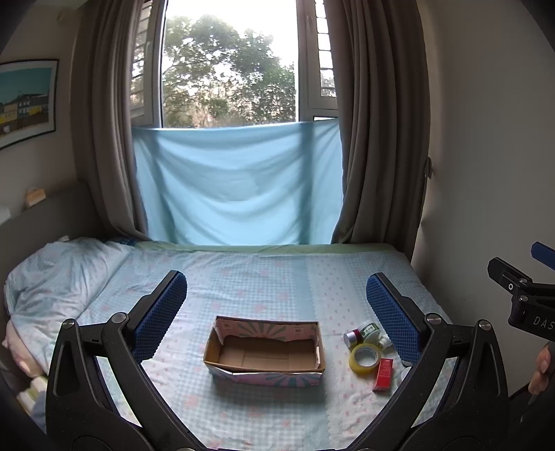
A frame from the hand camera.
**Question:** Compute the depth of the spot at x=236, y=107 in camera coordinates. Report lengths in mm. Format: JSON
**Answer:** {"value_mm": 1083}

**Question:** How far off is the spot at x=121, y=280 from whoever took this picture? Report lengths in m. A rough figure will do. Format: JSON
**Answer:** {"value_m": 0.81}

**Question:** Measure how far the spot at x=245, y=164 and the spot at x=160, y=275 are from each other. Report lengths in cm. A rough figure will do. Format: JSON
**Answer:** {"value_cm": 74}

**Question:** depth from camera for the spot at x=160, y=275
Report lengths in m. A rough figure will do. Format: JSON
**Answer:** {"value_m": 0.87}

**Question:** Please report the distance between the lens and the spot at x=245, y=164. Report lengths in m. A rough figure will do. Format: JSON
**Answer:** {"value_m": 1.16}

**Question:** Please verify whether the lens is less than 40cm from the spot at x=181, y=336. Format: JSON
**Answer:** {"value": false}

